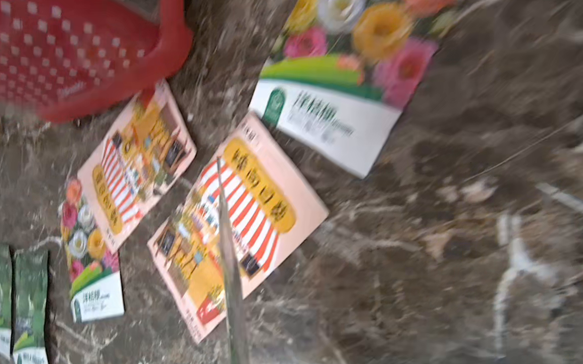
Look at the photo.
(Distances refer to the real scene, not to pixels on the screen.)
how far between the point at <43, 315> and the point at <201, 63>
15.6 inches
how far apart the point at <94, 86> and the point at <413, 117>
11.9 inches
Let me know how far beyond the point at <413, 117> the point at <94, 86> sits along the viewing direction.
4.2 inches
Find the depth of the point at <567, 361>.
7.2 inches
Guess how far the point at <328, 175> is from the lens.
10.0 inches
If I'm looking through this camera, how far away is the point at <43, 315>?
16.7 inches
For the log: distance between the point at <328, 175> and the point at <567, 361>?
6.3 inches
